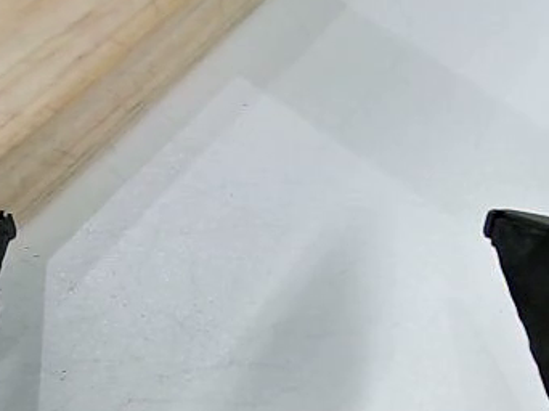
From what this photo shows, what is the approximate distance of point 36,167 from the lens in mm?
102

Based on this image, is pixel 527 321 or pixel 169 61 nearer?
pixel 527 321

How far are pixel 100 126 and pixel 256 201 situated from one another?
42mm

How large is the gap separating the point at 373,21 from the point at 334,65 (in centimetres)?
2.1

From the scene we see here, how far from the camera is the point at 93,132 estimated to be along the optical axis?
11.1cm

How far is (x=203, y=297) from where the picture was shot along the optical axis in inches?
4.46

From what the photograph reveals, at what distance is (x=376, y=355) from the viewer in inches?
4.59

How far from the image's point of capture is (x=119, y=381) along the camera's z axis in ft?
0.343

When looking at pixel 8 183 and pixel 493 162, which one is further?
pixel 493 162

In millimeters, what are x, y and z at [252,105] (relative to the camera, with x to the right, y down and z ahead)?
(-6, -27, 132)

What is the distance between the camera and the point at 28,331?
0.104m

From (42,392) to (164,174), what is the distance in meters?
0.055

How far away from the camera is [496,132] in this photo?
5.68 inches

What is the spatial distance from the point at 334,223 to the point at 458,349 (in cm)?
4.2

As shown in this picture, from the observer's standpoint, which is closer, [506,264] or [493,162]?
[506,264]

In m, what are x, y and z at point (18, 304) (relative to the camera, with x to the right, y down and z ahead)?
(-0.056, 0.021, 0.105)

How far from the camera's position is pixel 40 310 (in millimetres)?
105

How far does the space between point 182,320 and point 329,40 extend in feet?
0.295

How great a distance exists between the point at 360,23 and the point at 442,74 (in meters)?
0.029

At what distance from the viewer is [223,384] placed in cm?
10.8

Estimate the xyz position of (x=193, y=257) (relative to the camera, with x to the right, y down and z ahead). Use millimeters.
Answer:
(-20, 13, 116)
